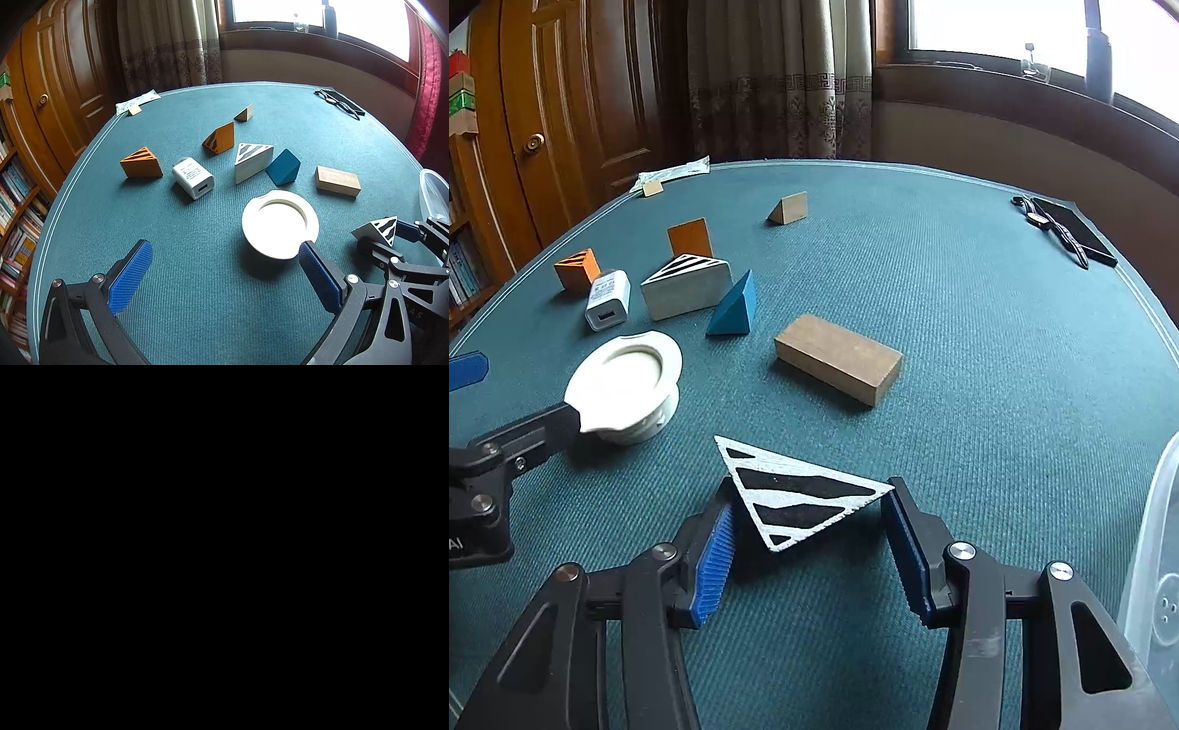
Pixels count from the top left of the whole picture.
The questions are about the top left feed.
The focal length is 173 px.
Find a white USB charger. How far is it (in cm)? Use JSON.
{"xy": [194, 178], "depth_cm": 17.6}
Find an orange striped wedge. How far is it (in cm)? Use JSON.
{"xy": [141, 164], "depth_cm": 19.8}
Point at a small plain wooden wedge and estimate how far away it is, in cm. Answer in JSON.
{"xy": [244, 113], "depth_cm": 28.5}
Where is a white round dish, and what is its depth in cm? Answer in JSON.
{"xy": [280, 224], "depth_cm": 13.7}
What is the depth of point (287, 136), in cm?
25.9
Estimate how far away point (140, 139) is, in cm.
28.3
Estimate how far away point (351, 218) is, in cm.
15.1
